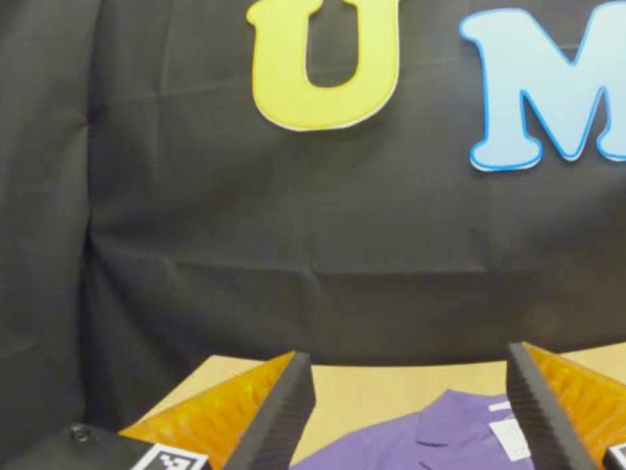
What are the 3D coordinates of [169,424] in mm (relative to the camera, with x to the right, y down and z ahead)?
(-43, 62, 105)

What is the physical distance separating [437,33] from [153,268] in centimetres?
90.1

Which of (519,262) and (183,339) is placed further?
(183,339)

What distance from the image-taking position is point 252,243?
2.978 ft

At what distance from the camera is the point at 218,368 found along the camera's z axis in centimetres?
80.4

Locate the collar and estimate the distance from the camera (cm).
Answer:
(471, 445), 48.8 cm

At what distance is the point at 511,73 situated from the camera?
66.8 cm

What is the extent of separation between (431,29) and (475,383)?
0.771 metres

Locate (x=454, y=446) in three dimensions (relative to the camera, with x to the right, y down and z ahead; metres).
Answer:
(0.168, 0.337, 0.491)

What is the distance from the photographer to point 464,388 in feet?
2.127

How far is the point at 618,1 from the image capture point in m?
0.547

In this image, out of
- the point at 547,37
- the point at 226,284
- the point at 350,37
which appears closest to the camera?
the point at 547,37

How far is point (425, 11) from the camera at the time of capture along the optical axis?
73.1cm

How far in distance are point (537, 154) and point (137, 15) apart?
3.623ft

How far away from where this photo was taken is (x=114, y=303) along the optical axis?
108.9 centimetres

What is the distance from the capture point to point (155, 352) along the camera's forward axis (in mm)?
1091

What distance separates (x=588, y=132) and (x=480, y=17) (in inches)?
13.34

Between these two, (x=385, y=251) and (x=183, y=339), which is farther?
(x=183, y=339)
